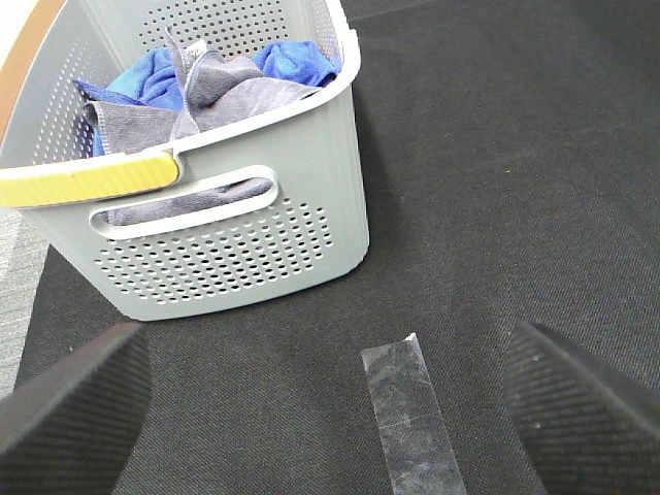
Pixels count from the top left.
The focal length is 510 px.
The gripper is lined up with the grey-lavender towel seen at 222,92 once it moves 0.090 m left and 0.021 m up.
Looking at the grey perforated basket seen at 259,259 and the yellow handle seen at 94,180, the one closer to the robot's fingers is the yellow handle.
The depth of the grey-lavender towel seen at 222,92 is 0.459 m.
